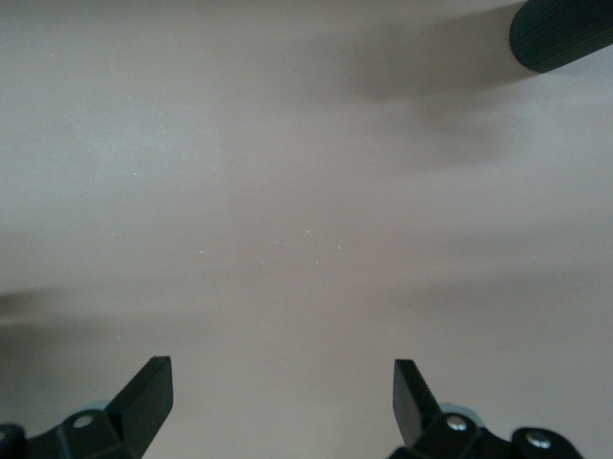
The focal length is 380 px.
how far away is the surface at x=497, y=210 from the camera in this shot
A) 12 cm B) 106 cm C) 25 cm D) 51 cm
D) 51 cm
depth of the surface at x=377, y=125
A) 50 cm B) 34 cm C) 23 cm D) 74 cm
A) 50 cm
Compute the depth of the surface at x=124, y=122 in camera coordinates.
A) 25 cm B) 106 cm C) 52 cm D) 12 cm
C) 52 cm
How far from the camera would you say the surface at x=602, y=225 is?
A) 51 cm B) 12 cm C) 24 cm D) 6 cm
A) 51 cm
Please determine how far apart the surface at x=520, y=266 and the surface at x=602, y=225 are.
A) 7 cm B) 12 cm
B) 12 cm
Guess how far the surface at x=520, y=266 is from the lens.
A) 53 cm B) 75 cm C) 37 cm
A) 53 cm
